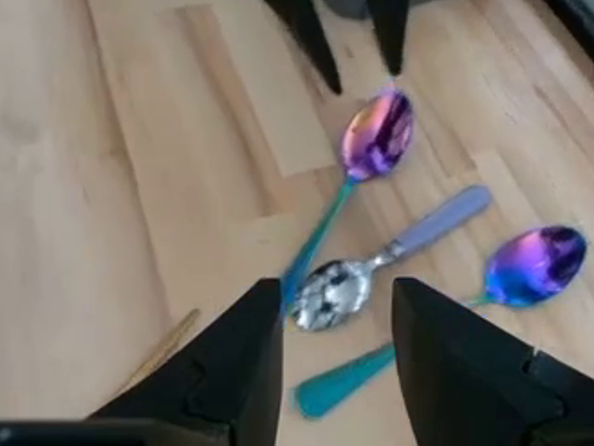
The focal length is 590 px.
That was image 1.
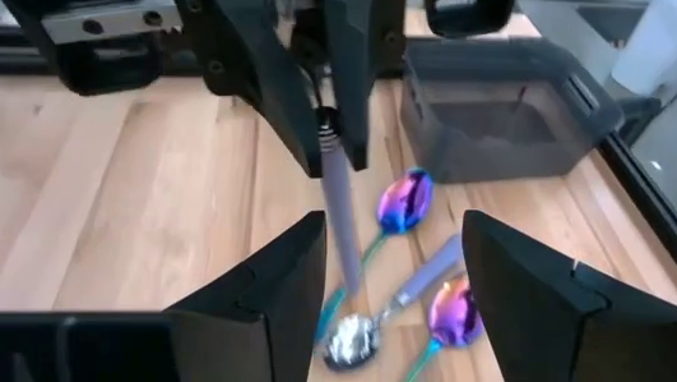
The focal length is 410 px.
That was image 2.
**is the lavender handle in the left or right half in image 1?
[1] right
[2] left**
1

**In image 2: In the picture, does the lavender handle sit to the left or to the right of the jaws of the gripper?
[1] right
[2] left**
1

